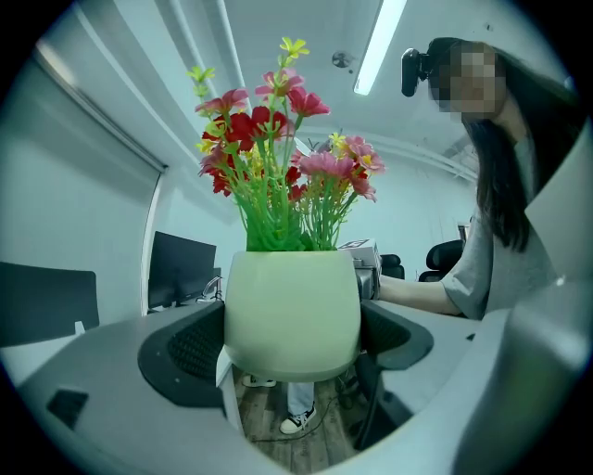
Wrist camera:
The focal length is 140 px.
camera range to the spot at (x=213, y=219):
138.6 cm
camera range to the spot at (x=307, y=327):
5.7 cm
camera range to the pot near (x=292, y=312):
5.8 cm
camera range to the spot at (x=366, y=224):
168.9 cm
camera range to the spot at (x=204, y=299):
71.0 cm
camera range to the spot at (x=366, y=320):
7.0 cm
